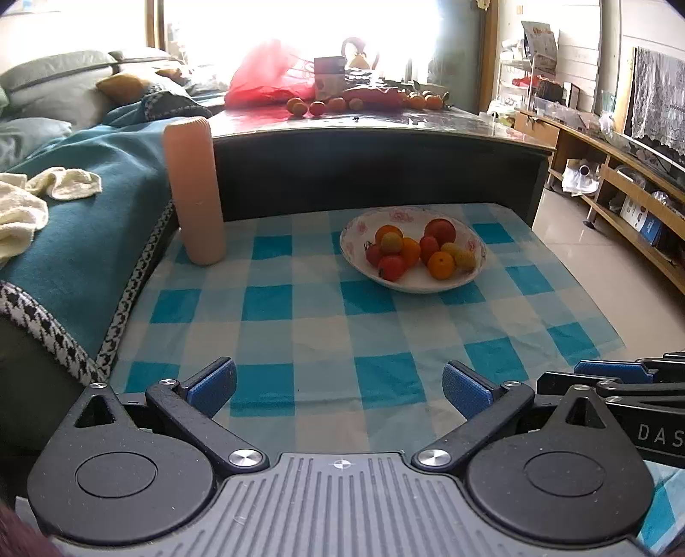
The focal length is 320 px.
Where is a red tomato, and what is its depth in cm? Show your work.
Position in the image: (391, 268)
Opposite edges: (378, 269), (406, 267)
Size in pixels = √((406 − 378)² + (269 − 267)²) = 28 px
Actual size ≈ 3.3 cm
Depth = focal length × actual size ÷ size in pixels = 320 × 3.3 ÷ 28 = 37.7 cm
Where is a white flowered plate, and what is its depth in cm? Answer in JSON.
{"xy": [410, 219], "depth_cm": 45.3}
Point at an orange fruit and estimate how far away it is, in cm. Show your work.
Position in the image: (441, 264)
Opposite edges: (434, 278), (447, 253)
Size in pixels = √((447 − 434)² + (278 − 253)²) = 28 px
Actual size ≈ 3.3 cm
Depth = focal length × actual size ÷ size in pixels = 320 × 3.3 ÷ 28 = 37.7 cm
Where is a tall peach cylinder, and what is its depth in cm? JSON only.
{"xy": [189, 151], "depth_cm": 30.2}
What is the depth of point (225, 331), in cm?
31.6
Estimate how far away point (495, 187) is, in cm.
50.0
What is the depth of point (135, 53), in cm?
123.0
